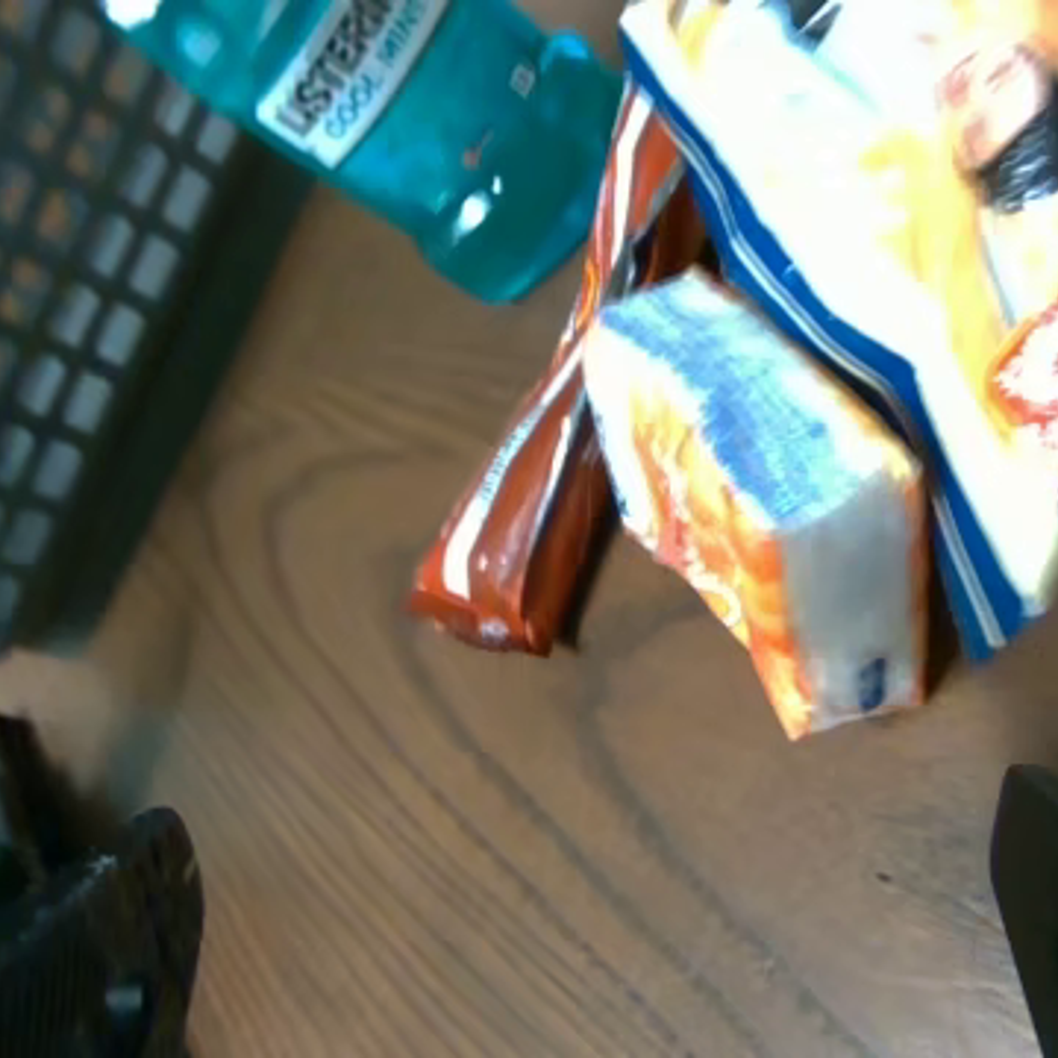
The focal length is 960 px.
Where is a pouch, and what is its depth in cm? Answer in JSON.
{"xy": [768, 533], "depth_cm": 12.5}
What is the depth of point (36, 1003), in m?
0.071
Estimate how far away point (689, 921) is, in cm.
17.4
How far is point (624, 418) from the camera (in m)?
0.169
